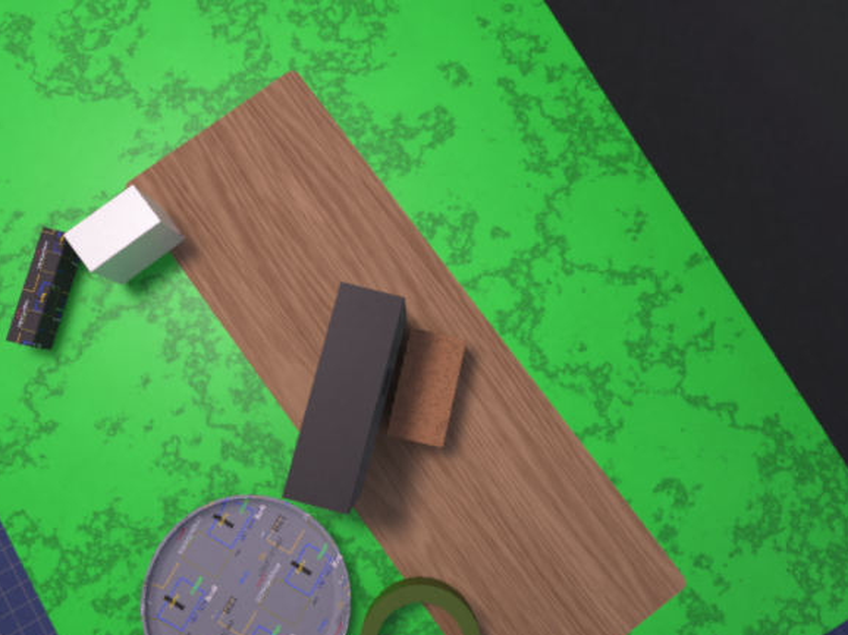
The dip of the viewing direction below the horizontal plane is 81°.
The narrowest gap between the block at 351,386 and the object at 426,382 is 0.3 in.
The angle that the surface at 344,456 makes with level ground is 0°.
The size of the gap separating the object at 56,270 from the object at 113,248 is 0.5 in.
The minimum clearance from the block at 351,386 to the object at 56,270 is 10.3 in.
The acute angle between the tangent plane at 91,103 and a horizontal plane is 0°.
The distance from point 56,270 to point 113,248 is 2.8 in.
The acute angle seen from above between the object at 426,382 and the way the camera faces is 10°.
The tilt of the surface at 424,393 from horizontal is 0°.
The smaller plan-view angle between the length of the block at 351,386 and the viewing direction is 12°.
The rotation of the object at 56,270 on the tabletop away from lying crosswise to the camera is 76°.
